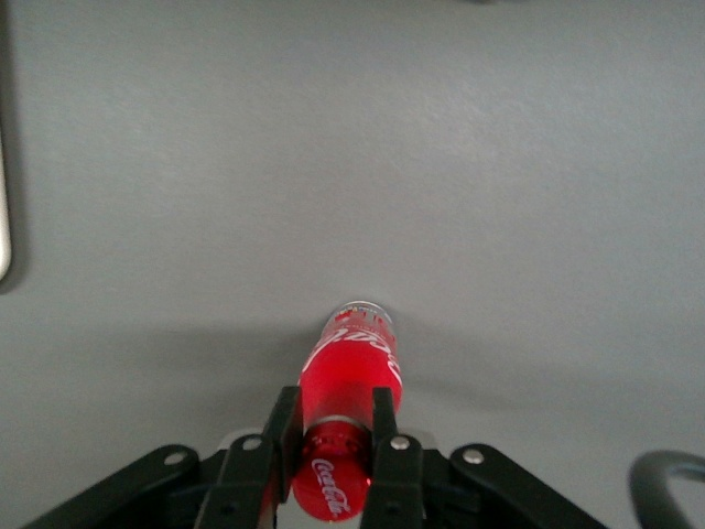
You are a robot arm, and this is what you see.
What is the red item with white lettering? a Coca-Cola bottle
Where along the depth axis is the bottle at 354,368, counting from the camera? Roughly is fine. about 7 inches
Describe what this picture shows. A black two-fingered gripper has its fingers on either side of a red Coca-Cola bottle, with a plain grey surface behind it and part of a dark curved object at the right edge.
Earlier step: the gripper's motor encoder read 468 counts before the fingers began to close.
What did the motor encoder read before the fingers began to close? It read 468 counts.
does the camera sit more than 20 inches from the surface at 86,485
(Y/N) N
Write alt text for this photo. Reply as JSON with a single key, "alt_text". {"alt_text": "A black gripper around a red Coca-Cola bottle, seen from above against a plain grey surface."}
